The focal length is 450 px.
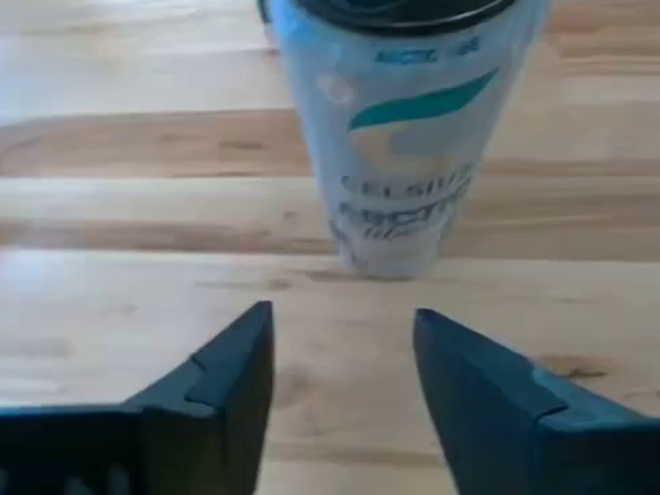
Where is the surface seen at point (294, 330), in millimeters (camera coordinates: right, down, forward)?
(-17, 40, 216)

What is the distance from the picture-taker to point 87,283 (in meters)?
0.233

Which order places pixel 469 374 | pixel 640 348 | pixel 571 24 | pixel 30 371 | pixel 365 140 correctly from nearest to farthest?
1. pixel 469 374
2. pixel 365 140
3. pixel 640 348
4. pixel 30 371
5. pixel 571 24

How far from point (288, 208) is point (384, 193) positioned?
4.72 inches

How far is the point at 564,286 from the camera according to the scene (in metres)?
0.210

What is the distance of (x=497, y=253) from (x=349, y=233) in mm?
91

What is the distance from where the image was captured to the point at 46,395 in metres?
0.216

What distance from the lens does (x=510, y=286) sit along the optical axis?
0.213 metres

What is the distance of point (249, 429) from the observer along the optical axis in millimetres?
77

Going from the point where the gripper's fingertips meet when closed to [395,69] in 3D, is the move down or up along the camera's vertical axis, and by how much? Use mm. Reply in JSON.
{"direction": "up", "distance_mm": 49}

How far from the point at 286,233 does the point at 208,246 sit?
42 millimetres

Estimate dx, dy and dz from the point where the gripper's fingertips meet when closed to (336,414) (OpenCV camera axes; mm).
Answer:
(-4, 57, 93)

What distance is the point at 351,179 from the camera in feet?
0.394

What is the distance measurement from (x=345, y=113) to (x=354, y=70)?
0.045 ft

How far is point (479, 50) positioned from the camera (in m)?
0.076

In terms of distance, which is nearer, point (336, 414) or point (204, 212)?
point (336, 414)

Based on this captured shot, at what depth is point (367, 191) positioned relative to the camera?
0.407ft

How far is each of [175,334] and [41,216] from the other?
11.1 centimetres

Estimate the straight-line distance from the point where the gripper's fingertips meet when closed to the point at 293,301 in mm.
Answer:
114

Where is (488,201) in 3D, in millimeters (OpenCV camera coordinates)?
(80, -23, 227)

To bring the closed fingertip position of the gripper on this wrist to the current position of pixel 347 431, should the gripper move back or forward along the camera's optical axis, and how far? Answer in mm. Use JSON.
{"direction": "forward", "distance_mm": 90}

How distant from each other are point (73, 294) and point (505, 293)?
0.722 ft

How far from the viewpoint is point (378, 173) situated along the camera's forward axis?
0.370 feet

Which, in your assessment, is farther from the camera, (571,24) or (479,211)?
(571,24)

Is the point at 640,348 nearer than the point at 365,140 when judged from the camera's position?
No

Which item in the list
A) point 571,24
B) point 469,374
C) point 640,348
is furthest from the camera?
point 571,24

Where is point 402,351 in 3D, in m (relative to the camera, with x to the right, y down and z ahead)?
(0.033, 0.048, 0.208)
